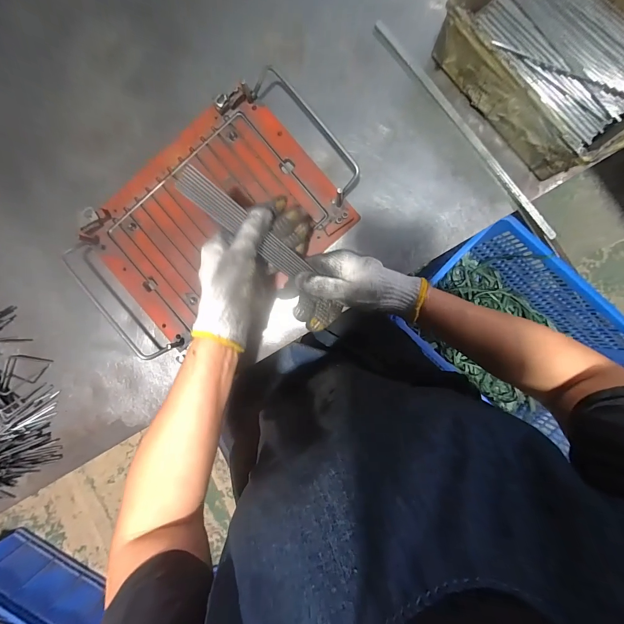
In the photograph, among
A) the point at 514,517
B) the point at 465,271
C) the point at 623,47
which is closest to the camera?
the point at 514,517

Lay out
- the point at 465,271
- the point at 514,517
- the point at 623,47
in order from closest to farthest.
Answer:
the point at 514,517, the point at 623,47, the point at 465,271

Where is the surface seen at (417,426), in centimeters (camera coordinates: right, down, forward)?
(8.3, 9.0, 24.5)

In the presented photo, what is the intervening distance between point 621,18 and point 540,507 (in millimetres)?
517

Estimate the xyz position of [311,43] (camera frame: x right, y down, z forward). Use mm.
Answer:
(0, -361, 415)

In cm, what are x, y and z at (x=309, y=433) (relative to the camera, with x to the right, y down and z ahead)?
(-0.3, 11.9, 30.1)

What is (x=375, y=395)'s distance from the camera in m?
0.295

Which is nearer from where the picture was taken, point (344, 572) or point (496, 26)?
point (344, 572)

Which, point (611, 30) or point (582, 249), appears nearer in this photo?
point (611, 30)

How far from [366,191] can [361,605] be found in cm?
41.3

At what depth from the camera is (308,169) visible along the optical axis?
41.1 cm

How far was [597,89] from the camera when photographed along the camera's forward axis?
355 mm

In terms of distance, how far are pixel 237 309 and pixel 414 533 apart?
22.2 cm

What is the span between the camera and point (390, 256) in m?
0.420

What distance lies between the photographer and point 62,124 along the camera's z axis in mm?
431

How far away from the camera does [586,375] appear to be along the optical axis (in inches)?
11.35

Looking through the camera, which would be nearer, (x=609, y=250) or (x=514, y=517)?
(x=514, y=517)

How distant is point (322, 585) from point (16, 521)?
1.670 meters

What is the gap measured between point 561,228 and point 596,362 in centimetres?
102.9

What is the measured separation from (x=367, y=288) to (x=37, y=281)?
1.535ft

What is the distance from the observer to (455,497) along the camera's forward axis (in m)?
0.197

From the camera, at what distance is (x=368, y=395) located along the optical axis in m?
0.302

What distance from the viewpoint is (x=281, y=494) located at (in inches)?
9.55
